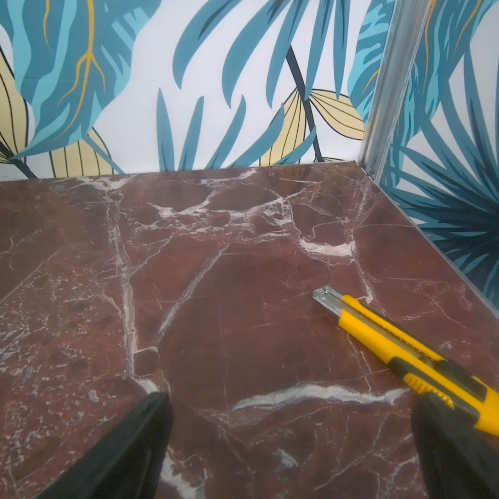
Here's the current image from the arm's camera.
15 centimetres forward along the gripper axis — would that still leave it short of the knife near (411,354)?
no
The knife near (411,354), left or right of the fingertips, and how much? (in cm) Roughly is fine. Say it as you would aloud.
nine centimetres right
